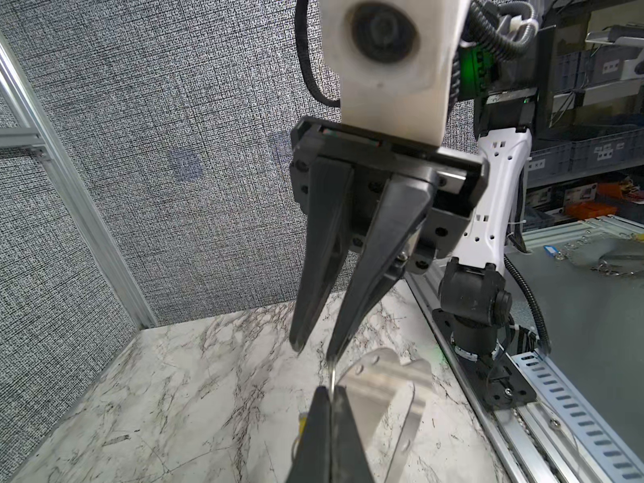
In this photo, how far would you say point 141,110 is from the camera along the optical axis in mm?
591

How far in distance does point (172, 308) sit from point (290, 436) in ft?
2.728

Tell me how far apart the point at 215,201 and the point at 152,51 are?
0.974 feet

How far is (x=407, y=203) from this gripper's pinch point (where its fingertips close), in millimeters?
81

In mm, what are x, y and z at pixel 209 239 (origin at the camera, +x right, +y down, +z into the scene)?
(-286, -4, 700)

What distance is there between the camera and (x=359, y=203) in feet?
0.485

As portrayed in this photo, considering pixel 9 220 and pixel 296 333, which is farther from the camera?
pixel 9 220

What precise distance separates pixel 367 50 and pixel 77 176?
2.667 ft

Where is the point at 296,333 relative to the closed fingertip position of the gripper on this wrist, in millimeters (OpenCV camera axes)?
(-12, -18, 17)

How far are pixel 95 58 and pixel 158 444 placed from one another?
681mm

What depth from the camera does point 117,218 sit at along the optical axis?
26.81 inches

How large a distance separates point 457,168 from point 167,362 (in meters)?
0.662

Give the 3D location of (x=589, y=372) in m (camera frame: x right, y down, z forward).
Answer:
(0.375, 0.172, 0.366)

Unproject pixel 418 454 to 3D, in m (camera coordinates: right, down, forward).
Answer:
(0.120, 0.247, 0.327)

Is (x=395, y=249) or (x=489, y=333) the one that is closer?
(x=395, y=249)

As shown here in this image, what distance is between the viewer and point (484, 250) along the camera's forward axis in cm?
36.8

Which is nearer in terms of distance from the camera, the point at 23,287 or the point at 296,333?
the point at 296,333

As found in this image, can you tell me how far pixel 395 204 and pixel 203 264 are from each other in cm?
70.6

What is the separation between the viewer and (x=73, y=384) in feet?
1.863

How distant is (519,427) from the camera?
1.073 feet

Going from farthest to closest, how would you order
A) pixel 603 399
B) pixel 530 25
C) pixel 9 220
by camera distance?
pixel 9 220 → pixel 603 399 → pixel 530 25

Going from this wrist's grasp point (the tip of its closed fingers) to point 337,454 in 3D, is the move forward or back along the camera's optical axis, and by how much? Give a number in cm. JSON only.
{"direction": "back", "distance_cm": 3.0}

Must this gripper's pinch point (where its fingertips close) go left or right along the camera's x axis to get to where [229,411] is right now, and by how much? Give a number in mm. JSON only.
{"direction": "left", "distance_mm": 153}

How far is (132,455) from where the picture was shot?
1.351ft

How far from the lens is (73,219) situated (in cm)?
64.5

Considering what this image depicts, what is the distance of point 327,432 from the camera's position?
7.1 centimetres

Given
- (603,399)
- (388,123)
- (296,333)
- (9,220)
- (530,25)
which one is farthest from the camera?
(9,220)
